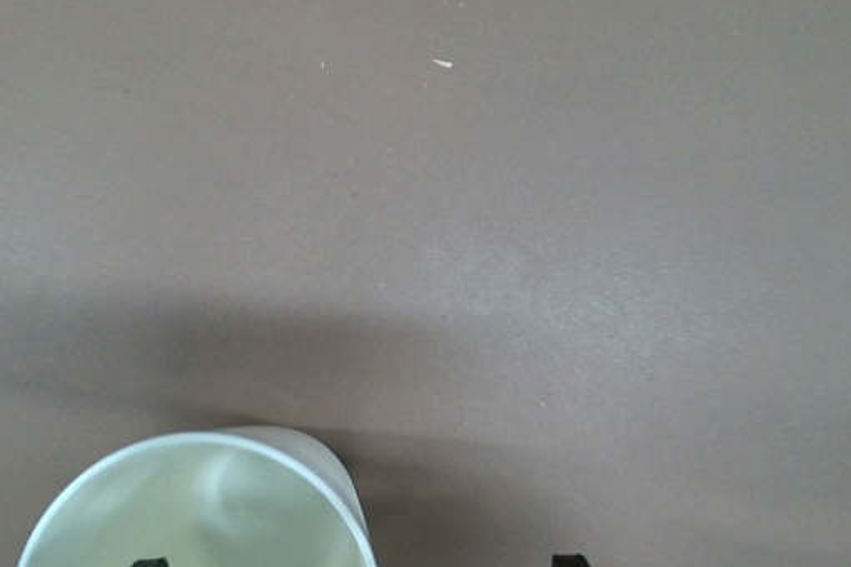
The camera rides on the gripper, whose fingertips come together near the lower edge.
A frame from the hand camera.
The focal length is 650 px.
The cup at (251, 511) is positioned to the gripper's left.
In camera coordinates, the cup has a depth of 21 cm.
